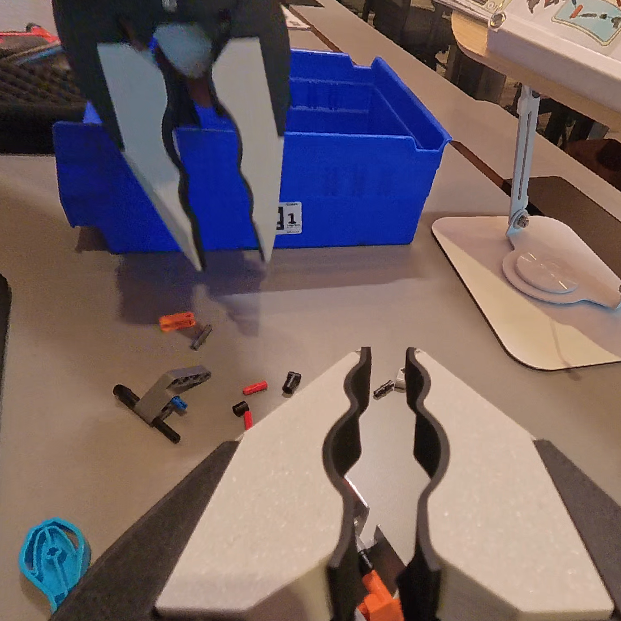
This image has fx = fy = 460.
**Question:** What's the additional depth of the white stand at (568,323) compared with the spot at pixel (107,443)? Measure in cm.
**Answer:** 9.1

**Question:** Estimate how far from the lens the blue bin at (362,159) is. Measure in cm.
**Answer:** 39.0

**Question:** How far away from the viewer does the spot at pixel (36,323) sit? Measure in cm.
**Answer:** 35.5

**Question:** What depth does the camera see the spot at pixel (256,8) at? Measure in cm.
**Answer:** 24.4

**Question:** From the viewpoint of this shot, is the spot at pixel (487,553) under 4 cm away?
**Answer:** No.

